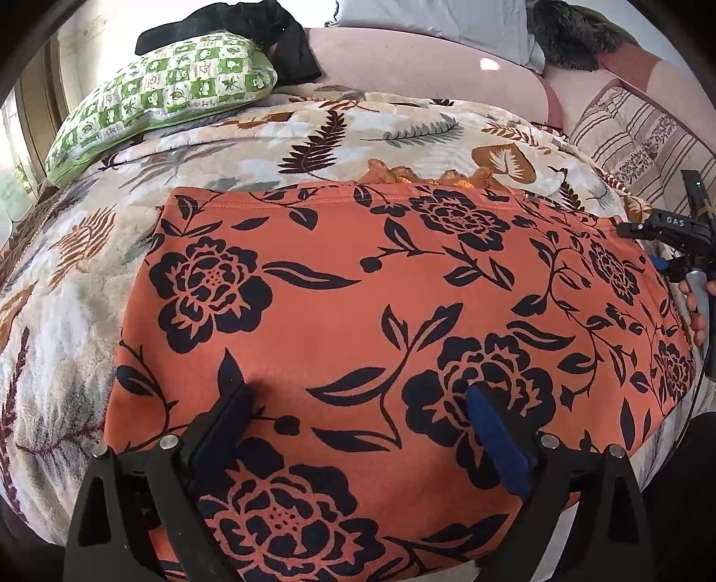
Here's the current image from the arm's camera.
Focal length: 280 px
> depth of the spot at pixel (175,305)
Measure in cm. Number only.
12.5
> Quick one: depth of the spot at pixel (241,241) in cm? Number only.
15.7
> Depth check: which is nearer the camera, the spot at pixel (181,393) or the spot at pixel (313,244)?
spot at pixel (181,393)
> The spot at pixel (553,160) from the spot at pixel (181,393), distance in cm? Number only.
64.0
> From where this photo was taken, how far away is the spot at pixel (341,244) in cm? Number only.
15.8
